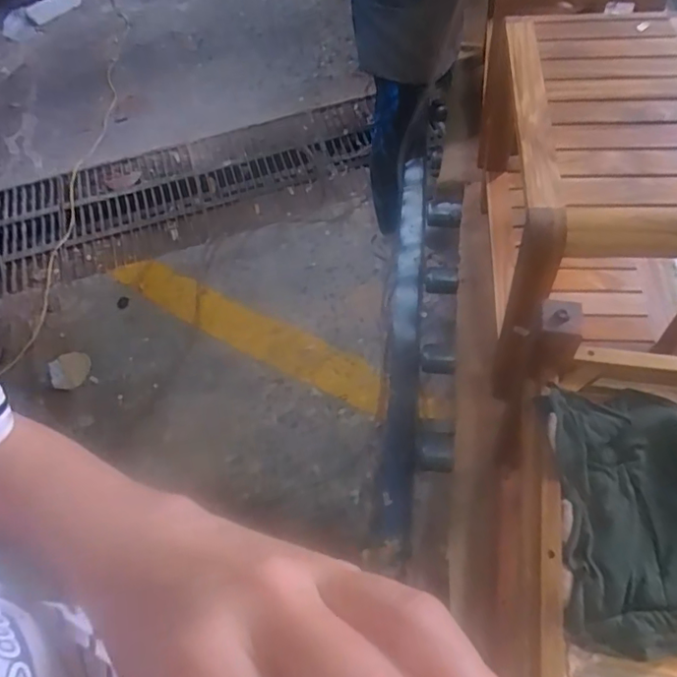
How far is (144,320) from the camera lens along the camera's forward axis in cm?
173.3

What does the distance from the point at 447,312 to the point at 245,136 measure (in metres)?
1.155

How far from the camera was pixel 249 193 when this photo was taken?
6.835 ft

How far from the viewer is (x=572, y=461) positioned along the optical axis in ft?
1.955

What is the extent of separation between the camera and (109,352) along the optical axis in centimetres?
169.5

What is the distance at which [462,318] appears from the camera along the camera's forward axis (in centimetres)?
117.6

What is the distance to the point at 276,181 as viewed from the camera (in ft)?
6.807

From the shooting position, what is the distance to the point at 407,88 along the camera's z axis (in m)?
1.278

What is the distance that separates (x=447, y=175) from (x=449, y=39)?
0.338 meters

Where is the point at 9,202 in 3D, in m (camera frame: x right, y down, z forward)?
(-1.170, -0.492, 2.082)

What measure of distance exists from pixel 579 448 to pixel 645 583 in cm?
13.8

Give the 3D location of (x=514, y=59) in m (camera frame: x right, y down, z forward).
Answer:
(0.271, -0.432, 0.838)

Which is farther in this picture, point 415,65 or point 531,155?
point 415,65

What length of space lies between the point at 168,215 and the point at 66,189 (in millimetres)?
441

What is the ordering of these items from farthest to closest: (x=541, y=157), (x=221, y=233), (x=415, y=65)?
(x=221, y=233) > (x=415, y=65) > (x=541, y=157)

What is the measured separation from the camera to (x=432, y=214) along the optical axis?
1.376 metres

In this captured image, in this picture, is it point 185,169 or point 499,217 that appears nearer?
point 499,217

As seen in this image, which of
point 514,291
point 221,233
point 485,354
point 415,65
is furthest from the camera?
point 221,233

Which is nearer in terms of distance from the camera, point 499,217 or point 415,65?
point 499,217

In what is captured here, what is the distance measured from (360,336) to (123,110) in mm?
1408

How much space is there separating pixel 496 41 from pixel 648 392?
0.971 metres

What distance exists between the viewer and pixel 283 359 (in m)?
1.659

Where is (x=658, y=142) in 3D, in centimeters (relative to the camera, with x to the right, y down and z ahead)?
(42.9, -26.3, 72.0)
